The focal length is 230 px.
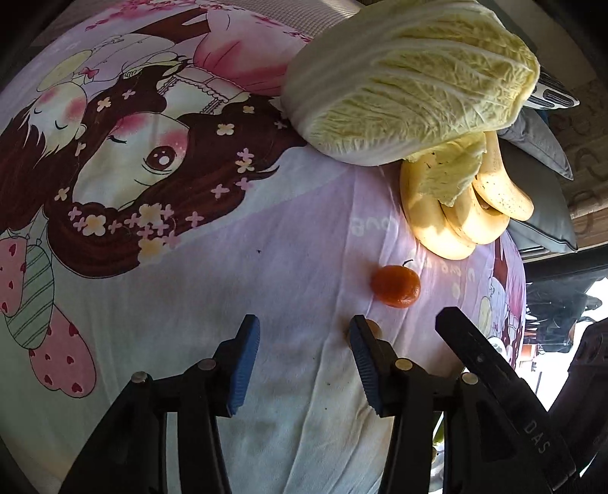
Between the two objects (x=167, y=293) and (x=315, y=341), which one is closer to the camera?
(x=167, y=293)

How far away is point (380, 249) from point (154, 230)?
16.4cm

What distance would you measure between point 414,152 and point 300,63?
9.3 cm

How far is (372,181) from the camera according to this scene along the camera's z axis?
0.188 m

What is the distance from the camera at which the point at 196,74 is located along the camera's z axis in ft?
0.435

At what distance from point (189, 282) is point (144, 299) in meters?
0.030

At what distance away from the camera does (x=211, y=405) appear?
62 millimetres

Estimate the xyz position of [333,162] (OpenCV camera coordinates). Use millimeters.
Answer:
(24, -80, 176)

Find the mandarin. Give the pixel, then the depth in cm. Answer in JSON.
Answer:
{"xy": [396, 285], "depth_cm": 15.4}

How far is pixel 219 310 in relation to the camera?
0.416ft

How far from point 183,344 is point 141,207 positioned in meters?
0.087

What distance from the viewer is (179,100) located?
12.7cm

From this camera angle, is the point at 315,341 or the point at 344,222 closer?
the point at 315,341

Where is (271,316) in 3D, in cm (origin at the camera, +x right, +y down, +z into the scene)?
(-1.9, 3.3, 13.9)

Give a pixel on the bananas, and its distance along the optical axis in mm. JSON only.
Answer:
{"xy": [463, 212], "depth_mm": 165}

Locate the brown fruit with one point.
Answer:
[374, 327]

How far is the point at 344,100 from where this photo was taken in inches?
4.15

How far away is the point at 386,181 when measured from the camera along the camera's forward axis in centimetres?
19.5

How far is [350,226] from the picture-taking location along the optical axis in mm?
171

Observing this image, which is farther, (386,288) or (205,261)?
(386,288)
